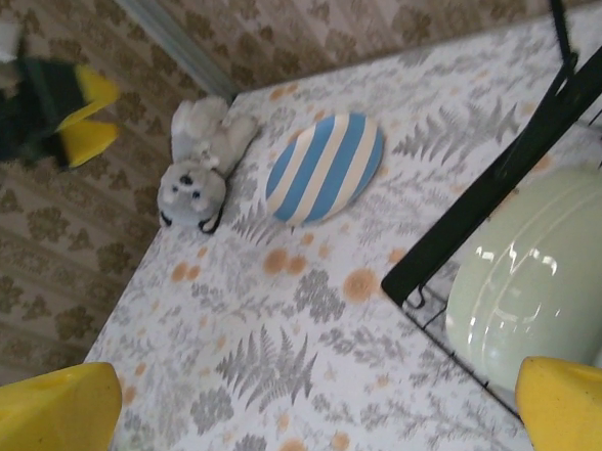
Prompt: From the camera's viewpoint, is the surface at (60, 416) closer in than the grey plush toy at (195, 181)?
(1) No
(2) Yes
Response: (2) Yes

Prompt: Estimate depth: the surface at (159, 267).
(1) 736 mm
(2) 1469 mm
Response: (1) 736 mm

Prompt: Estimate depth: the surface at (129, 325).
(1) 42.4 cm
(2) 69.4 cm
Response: (2) 69.4 cm

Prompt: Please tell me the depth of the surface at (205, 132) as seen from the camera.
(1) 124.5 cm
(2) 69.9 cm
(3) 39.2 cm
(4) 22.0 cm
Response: (2) 69.9 cm

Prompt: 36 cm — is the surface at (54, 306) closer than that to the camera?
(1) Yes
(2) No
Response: (2) No

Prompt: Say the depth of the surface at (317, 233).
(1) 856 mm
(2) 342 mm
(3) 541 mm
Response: (3) 541 mm

